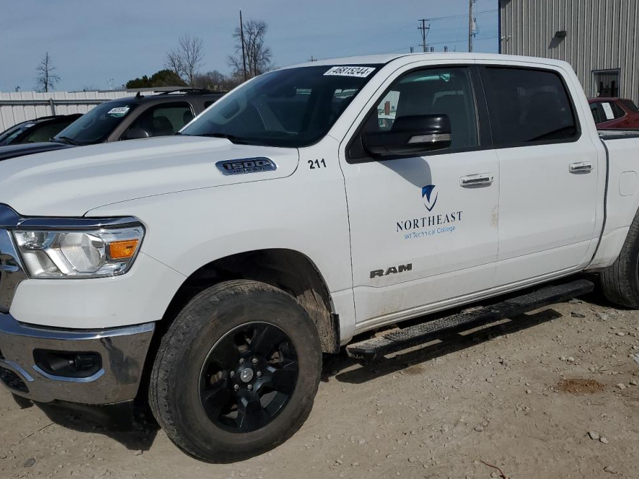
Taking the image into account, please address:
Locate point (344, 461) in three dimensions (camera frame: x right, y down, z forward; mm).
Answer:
(127, 1140, 3442)

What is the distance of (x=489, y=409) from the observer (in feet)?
12.9

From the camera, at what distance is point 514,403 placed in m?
4.00

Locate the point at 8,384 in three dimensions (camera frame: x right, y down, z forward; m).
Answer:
(-1.44, 0.67, 3.15)

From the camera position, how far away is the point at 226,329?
3.17 m

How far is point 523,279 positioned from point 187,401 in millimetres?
2519

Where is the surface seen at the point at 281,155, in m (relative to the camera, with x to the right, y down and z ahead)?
(-0.19, -0.43, 3.48)

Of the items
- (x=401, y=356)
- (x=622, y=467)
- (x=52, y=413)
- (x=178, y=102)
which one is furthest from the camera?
(x=178, y=102)

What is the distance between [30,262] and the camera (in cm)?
291

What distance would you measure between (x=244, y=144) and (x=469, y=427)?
2023mm

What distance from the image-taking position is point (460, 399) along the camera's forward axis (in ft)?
13.4

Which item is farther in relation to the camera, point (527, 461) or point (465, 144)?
point (465, 144)

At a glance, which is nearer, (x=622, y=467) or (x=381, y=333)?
(x=622, y=467)

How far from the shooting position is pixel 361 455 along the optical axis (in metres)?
3.49

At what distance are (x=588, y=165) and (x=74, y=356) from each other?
361cm

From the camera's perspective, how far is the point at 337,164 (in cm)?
356

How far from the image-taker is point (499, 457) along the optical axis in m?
3.41

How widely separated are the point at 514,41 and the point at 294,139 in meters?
28.5

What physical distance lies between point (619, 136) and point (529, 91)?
129cm

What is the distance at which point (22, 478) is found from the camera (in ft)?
11.1

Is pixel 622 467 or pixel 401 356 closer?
pixel 622 467

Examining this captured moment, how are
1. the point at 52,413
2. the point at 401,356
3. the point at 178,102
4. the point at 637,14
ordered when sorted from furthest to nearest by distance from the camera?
the point at 637,14
the point at 178,102
the point at 401,356
the point at 52,413

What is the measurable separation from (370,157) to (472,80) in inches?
44.2
